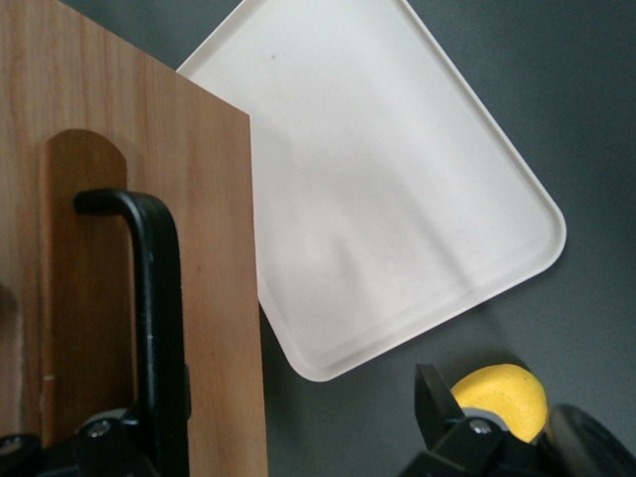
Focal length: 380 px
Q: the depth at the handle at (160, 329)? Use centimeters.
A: 10.9 centimeters
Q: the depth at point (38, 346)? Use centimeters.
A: 11.5 centimeters
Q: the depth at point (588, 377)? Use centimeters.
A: 27.8 centimeters
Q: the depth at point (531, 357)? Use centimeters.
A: 29.4 centimeters
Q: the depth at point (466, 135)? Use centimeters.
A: 31.6 centimeters
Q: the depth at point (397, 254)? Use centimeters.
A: 33.9 centimeters
